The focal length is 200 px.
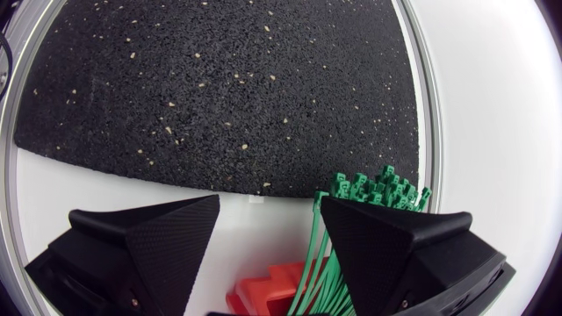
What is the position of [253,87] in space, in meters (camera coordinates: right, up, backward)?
(-0.018, 0.055, -0.174)

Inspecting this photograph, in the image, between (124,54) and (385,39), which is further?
(385,39)

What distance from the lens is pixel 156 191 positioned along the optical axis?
141mm

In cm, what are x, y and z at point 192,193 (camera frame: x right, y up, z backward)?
(-6.7, -3.8, -15.5)

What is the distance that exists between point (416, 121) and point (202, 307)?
0.442 metres

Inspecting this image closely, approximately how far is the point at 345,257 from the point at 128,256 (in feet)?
0.268

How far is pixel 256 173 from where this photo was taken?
17.0 cm

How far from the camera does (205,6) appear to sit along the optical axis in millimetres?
156

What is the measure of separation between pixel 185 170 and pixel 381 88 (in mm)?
282

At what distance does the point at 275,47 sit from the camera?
18.6cm

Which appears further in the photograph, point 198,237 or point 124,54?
point 124,54

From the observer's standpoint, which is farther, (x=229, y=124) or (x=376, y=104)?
(x=376, y=104)

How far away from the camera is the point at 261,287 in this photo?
10.9 centimetres

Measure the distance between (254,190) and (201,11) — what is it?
0.179 meters

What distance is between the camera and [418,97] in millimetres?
357

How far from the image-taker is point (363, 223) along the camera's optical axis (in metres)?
0.064

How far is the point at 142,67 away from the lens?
0.431ft

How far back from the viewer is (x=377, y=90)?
256 millimetres

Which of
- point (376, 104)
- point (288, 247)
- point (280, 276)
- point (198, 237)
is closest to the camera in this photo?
point (198, 237)

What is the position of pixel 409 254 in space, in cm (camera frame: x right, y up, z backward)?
(3.7, -2.8, -3.9)

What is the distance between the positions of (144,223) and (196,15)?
0.187 m

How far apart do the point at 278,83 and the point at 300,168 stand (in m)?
0.084

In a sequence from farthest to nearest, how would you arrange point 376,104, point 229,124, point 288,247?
point 376,104
point 288,247
point 229,124
